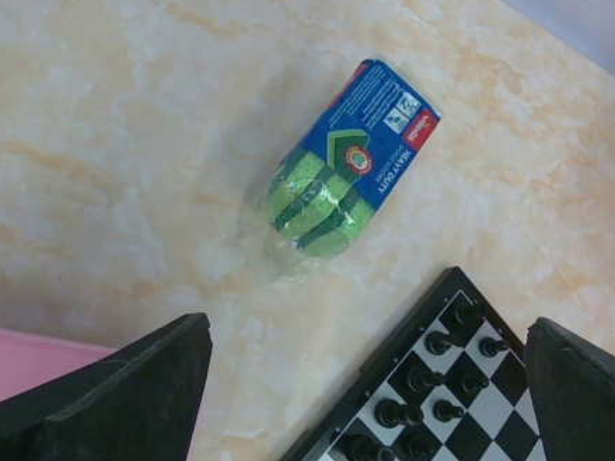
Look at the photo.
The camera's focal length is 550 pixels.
Input: Which one is more distant from the lens: the surface at column 364, row 104 or the surface at column 91, row 381? Tell me briefly.
Output: The surface at column 364, row 104 is more distant.
Input: What's the distance from my viewpoint to the surface at column 324, row 159? Measure in mm. Tell me briefly.
Output: About 330 millimetres.
Input: is the surface at column 72, row 252 closer than 500 millimetres to the camera
(yes/no)
Output: yes
Input: How far off is the surface at column 572, row 53 from whoever took this picture? Measure in mm. Tell me briefly.
Output: Estimated at 550 millimetres.
Input: Find the depth of the surface at column 70, row 69. Measure in mm. Tell me briefly.
Output: The depth is 367 millimetres.
Input: How far is the surface at column 324, row 159 located from the surface at column 70, row 69? Measure in mm. Tell me briefly.
Output: Around 174 millimetres, point to point.
